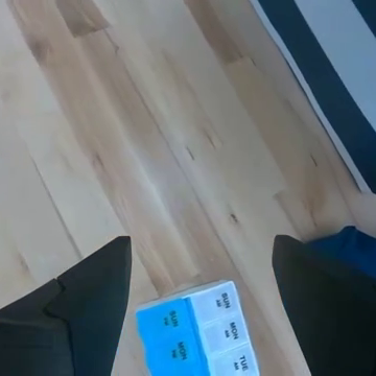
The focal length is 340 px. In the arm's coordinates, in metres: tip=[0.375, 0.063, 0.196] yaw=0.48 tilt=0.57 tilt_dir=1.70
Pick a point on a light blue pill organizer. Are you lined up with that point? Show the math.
Light blue pill organizer: at (194, 329)
Going straight down, the gripper lands at: (132, 248)
Gap right in the image: about 0.049 m
Gap up in the image: about -0.066 m
Image right, in the arm's axes = (cos(yaw), sin(yaw)) = (cos(0.48), sin(0.48)) = (0.887, 0.462)
Image up, in the arm's axes = (-sin(yaw), cos(yaw)) = (-0.462, 0.887)
Move = gap right * image right + gap up * image up = 0.049 * (0.887, 0.462) + (-0.066) * (-0.462, 0.887) = (0.074, -0.036) m
Goal = tip + move = (0.375, 0.063) + (0.074, -0.036) = (0.449, 0.027) m
Distance to move = sqrt(0.074^2 + (-0.036)^2) = 0.082 m
Lined up (within 0.02 m)? 0.082 >= 0.02, so no
